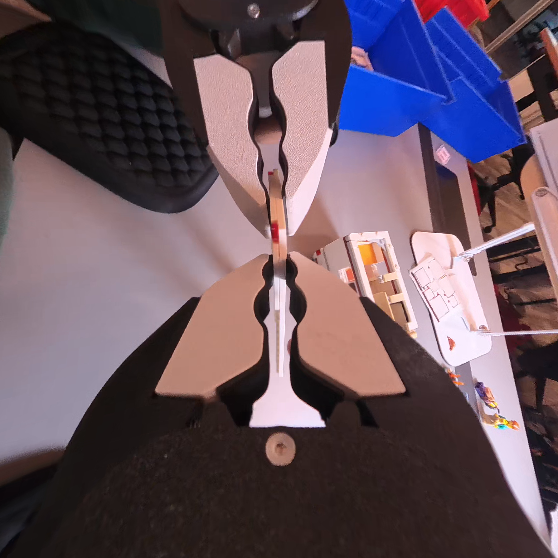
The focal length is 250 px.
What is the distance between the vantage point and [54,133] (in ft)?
0.631

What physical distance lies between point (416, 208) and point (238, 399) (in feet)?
1.641

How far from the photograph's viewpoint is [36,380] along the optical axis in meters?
0.171

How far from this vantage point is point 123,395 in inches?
2.52

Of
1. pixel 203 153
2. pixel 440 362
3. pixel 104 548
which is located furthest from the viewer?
pixel 440 362

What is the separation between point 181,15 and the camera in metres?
0.117

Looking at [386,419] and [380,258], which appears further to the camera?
[380,258]

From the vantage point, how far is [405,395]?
0.064 meters

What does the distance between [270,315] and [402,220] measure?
0.309 metres

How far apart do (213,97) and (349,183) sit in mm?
303

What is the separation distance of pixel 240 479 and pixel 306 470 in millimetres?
12

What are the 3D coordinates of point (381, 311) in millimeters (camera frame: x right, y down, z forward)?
(36, 11, 89)

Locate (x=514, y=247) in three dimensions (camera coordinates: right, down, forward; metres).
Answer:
(1.551, -0.210, 1.641)

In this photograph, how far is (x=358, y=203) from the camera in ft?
1.248

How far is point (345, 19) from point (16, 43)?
25.4 cm

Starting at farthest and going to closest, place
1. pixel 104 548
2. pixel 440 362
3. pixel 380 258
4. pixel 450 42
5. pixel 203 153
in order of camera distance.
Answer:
pixel 450 42 > pixel 440 362 > pixel 380 258 > pixel 203 153 > pixel 104 548

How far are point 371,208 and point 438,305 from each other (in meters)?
0.192

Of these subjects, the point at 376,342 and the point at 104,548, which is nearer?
the point at 104,548

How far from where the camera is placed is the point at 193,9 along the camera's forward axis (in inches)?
4.46

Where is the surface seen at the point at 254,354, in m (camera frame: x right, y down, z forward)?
(-0.007, 0.022, 0.074)

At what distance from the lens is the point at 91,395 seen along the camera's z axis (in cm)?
18.3

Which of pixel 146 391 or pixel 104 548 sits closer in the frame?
pixel 104 548

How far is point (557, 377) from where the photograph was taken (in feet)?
5.110
